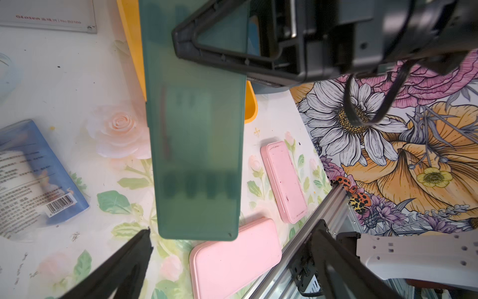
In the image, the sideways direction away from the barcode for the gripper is right.
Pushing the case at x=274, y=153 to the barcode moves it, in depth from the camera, closer
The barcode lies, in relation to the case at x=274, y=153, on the left side of it in the image.
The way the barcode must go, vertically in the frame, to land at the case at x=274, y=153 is up.
